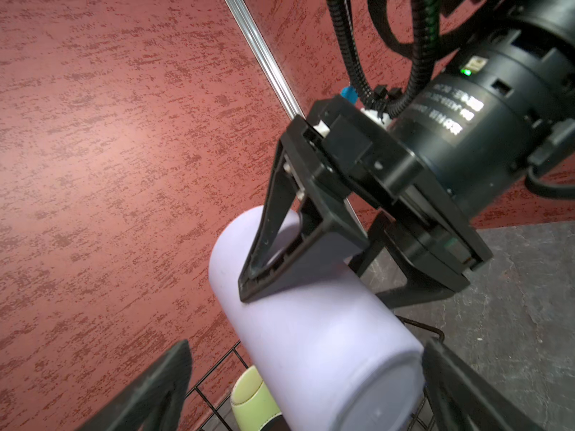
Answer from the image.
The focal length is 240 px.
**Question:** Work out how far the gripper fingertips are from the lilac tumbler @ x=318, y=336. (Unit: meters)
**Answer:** The distance from the fingertips to the lilac tumbler @ x=318, y=336 is 0.007 meters.

